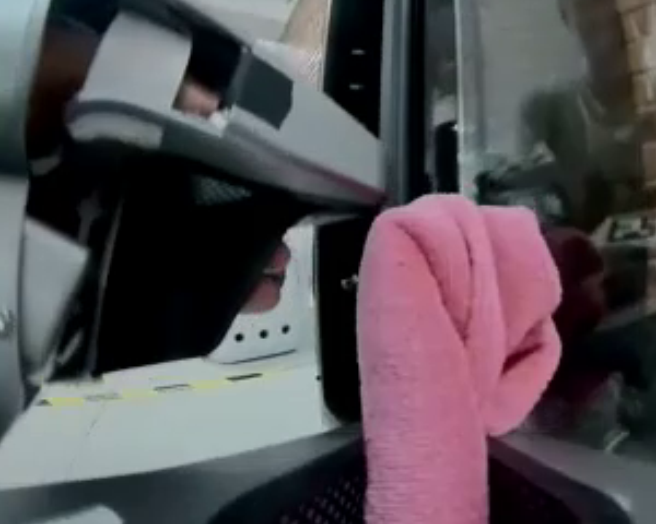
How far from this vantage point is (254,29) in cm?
281.1

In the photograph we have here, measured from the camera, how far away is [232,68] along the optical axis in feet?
0.26

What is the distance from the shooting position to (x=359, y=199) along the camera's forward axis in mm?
126

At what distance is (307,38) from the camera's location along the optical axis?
6.504 feet

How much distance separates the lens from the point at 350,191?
0.12m

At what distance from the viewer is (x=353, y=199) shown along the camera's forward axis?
125 mm

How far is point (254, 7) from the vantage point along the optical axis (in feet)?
8.47
